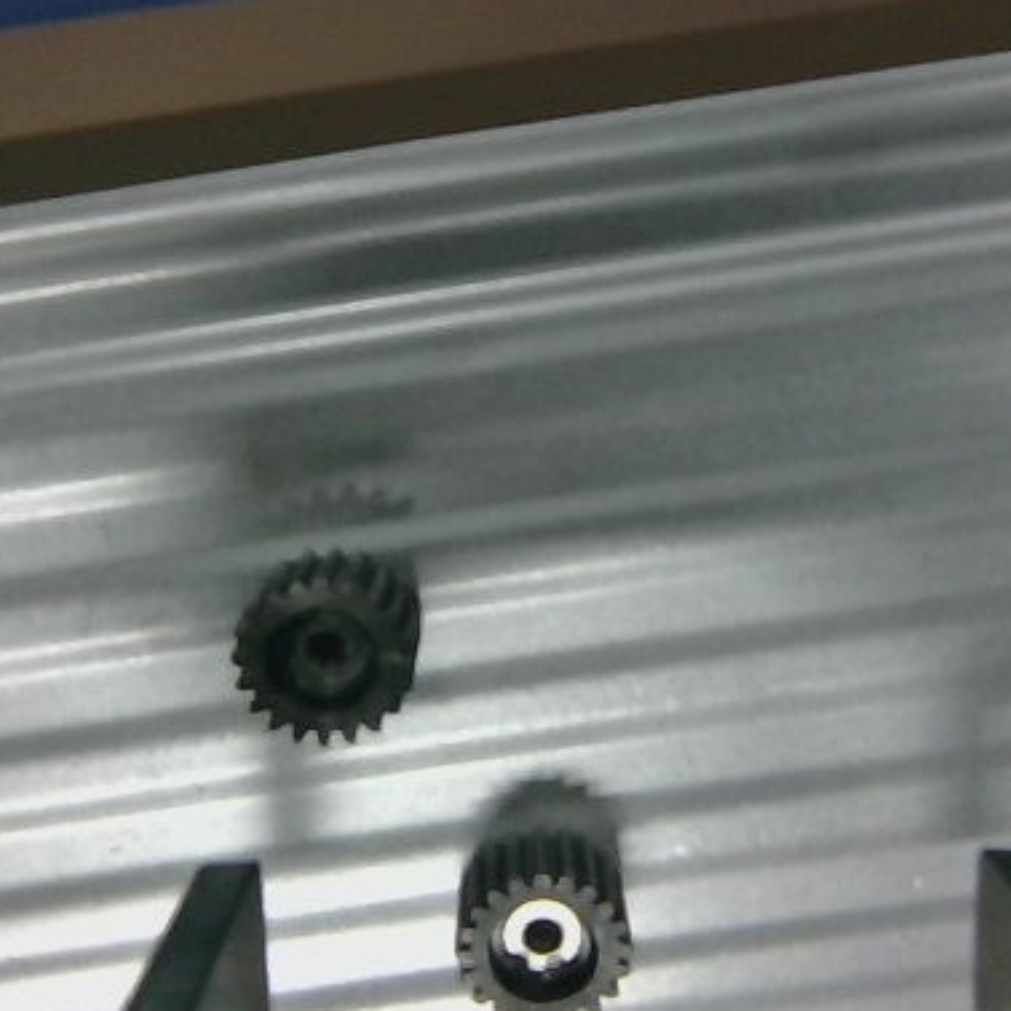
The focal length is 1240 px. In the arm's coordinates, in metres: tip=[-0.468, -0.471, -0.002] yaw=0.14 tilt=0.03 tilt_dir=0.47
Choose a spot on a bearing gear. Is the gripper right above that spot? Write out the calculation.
Bearing gear: pixel (544, 940)
Spot straight below the gripper: (613, 891)
Error right in the picture ~ -0.009 m
Error up in the picture ~ -0.002 m
Picture right, in the arm's axes = (cos(yaw), sin(yaw)) = (cos(0.14), sin(0.14)) = (0.990, 0.140)
Picture up, in the arm's axes = (-sin(yaw), cos(yaw)) = (-0.140, 0.990)
Move = error right * picture right + error up * picture up = -0.009 * (0.990, 0.140) + (-0.002) * (-0.140, 0.990) = (-0.009, -0.003) m
Target = tip + move = (-0.468, -0.471) + (-0.009, -0.003) = (-0.477, -0.474) m
Distance to move = sqrt((-0.009)**2 + (-0.003)**2) = 0.009 m
Lined up (within 0.02 m)? 0.009 < 0.02, so yes
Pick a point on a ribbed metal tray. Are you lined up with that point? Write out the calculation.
Ribbed metal tray: pixel (865, 338)
Spot straight below the gripper: (613, 891)
Error right in the picture ~ 0.031 m
Error up in the picture ~ 0.070 m
Picture right, in the arm's axes = (cos(yaw), sin(yaw)) = (cos(0.14), sin(0.14)) = (0.990, 0.140)
Picture up, in the arm's axes = (-sin(yaw), cos(yaw)) = (-0.140, 0.990)
Move = error right * picture right + error up * picture up = 0.031 * (0.990, 0.140) + 0.070 * (-0.140, 0.990) = (0.021, 0.074) m
Target = tip + move = (-0.468, -0.471) + (0.021, 0.074) = (-0.447, -0.397) m
Distance to move = sqrt(0.021**2 + 0.074**2) = 0.077 m
Lined up (within 0.02 m)? 0.077 >= 0.02, so no
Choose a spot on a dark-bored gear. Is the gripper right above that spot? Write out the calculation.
Dark-bored gear: pixel (324, 645)
Spot straight below the gripper: (613, 891)
Error right in the picture ~ -0.033 m
Error up in the picture ~ 0.036 m
Picture right, in the arm's axes = (cos(yaw), sin(yaw)) = (cos(0.14), sin(0.14)) = (0.990, 0.140)
Picture up, in the arm's axes = (-sin(yaw), cos(yaw)) = (-0.140, 0.990)
Move = error right * picture right + error up * picture up = -0.033 * (0.990, 0.140) + 0.036 * (-0.140, 0.990) = (-0.038, 0.031) m
Target = tip + move = (-0.468, -0.471) + (-0.038, 0.031) = (-0.506, -0.440) m
Distance to move = sqrt((-0.038)**2 + 0.031**2) = 0.049 m
Lined up (within 0.02 m)? 0.049 >= 0.02, so no
